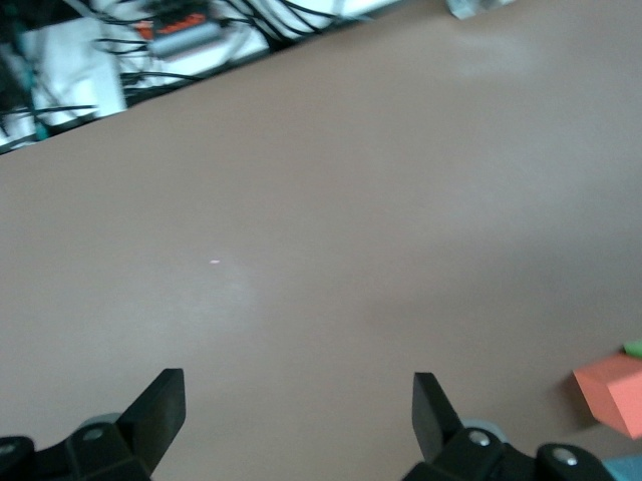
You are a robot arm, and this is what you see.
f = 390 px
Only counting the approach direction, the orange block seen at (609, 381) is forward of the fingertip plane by 24.7 cm.
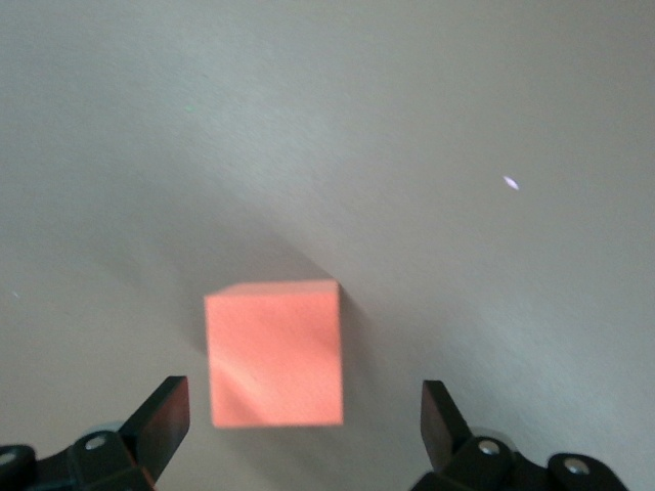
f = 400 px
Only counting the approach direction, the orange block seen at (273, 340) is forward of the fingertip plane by 1.5 cm.
